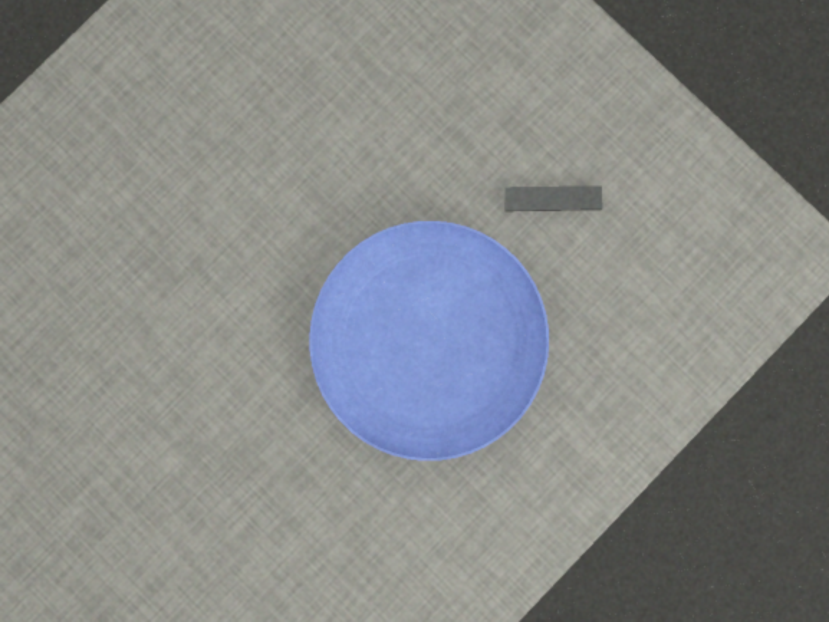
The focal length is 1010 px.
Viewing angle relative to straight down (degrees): 4
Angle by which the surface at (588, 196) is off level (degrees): 0
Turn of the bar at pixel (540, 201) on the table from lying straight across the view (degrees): 1
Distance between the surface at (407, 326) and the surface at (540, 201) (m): 0.140
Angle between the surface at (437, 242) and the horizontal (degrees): 26
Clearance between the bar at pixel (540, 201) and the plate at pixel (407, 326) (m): 0.028
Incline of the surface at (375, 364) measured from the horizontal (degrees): 0
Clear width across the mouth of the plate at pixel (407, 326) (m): 0.175
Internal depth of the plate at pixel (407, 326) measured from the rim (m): 0.014
